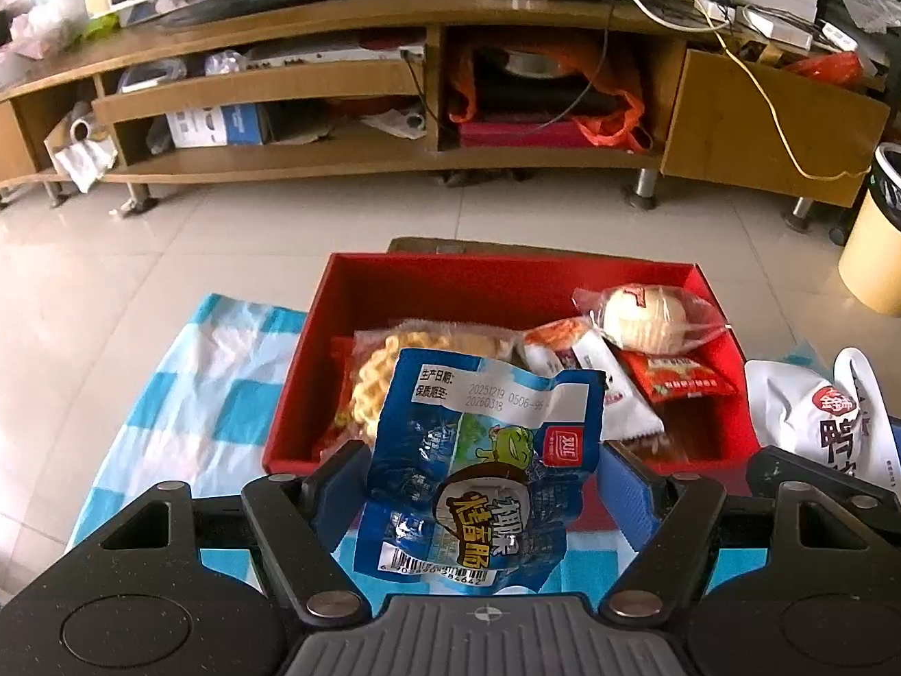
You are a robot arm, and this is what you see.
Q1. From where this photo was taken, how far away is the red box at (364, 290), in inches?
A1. Around 15.1 inches

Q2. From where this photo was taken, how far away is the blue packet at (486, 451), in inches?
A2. Around 5.3 inches

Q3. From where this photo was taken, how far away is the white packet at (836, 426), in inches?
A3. Around 5.5 inches

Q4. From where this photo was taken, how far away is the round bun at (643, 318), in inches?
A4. Around 13.3 inches

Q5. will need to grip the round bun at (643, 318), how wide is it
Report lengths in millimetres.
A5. Around 61 millimetres

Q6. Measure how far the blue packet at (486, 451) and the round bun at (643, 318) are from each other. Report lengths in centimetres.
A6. Around 23.4 centimetres

